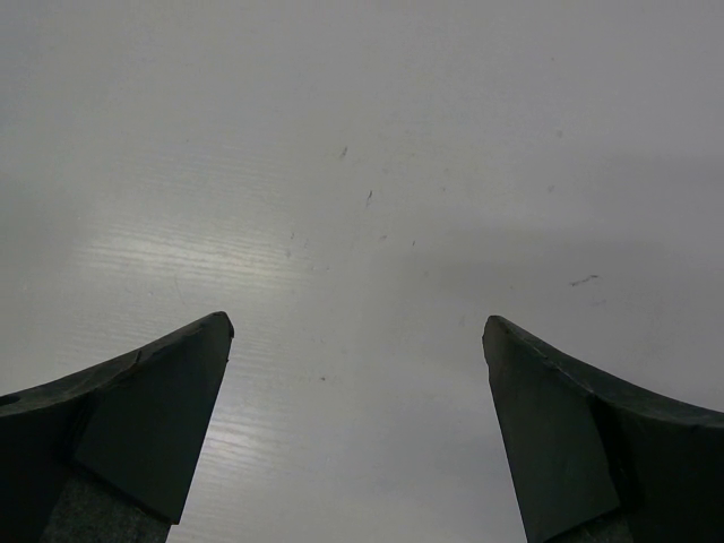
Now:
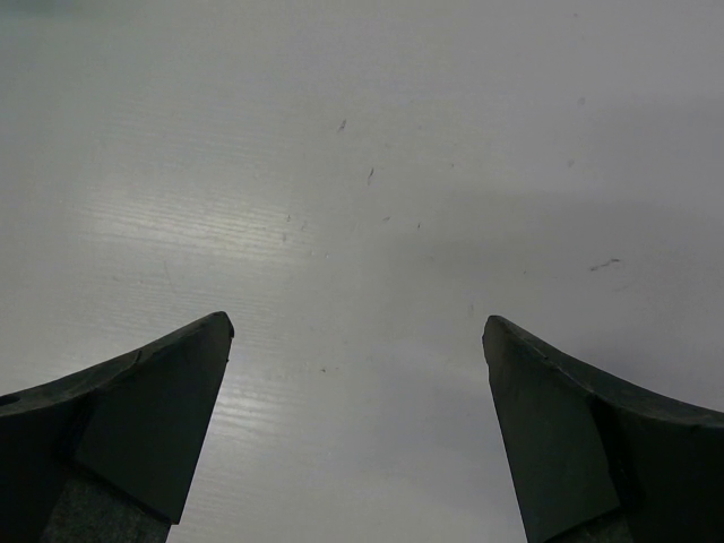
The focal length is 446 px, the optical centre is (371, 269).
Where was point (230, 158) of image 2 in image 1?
[239, 181]
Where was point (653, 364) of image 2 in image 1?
[632, 374]
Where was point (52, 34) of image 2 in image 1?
[81, 69]
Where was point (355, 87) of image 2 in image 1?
[356, 119]
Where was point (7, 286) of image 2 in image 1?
[23, 297]
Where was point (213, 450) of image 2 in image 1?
[214, 457]
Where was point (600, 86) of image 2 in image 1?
[576, 120]
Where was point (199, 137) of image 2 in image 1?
[212, 161]
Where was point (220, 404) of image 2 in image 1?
[221, 410]
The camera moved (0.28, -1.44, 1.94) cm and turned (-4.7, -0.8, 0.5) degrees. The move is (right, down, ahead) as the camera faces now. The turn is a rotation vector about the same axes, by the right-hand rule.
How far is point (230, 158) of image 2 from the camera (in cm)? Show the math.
In image 1: (239, 181)
Lens distortion: small
Without the rotation = (239, 181) rotated by (4.7, 0.8, -0.5) degrees = (242, 144)
Parallax in y = 144 - 158 = -14 px
Pixels from centre = 144 - 269 = -125 px
Depth = (focal length × move down - pixels from centre × move ahead) / parallax = (446 × (-1.44) - (-125) × 1.94) / (-14) = (-642.24 - (-242.5)) / (-14) = -399.74 / (-14) = 28.6 cm
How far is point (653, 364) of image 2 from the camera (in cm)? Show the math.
In image 1: (632, 374)
Lens distortion: small
Without the rotation = (632, 374) rotated by (4.7, 0.8, -0.5) degrees = (637, 334)
Parallax in y = 334 - 364 = -30 px
Pixels from centre = 334 - 269 = 65 px
Depth = (focal length × move down - pixels from centre × move ahead) / parallax = (446 × (-1.44) - 65 × 1.94) / (-30) = (-642.24 - 126.1) / (-30) = -768.34 / (-30) = 25.6 cm
